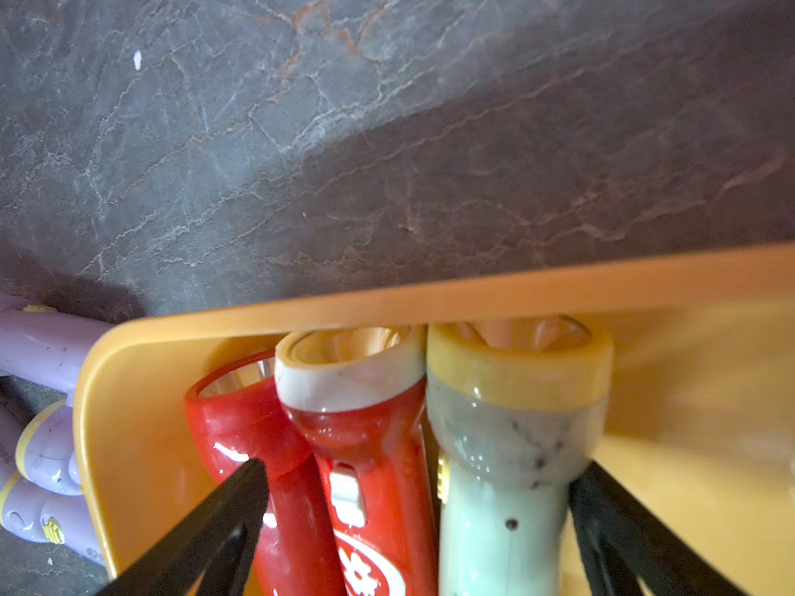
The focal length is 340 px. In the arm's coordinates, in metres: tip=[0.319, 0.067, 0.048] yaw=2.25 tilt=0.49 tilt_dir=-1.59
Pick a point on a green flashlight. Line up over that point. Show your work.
Green flashlight: pixel (510, 453)
Where the gripper would land: (419, 473)
Offset right in the picture ≈ 0.026 m
Offset up in the picture ≈ 0.021 m
Picture right, in the arm's axes = (cos(yaw), sin(yaw)) = (cos(2.25), sin(2.25)) = (-0.628, 0.778)
Picture up, in the arm's axes = (-sin(yaw), cos(yaw)) = (-0.778, -0.628)
Move = offset right × picture right + offset up × picture up = 0.026 × (-0.628, 0.778) + 0.021 × (-0.778, -0.628) = (-0.033, 0.007) m
New position = tip + move = (0.319, 0.067) + (-0.033, 0.007) = (0.286, 0.074) m
Length of the move = √((-0.033)² + 0.007²) = 0.034 m
Lined up already (within 0.02 m)? 0.034 ≥ 0.02, so no
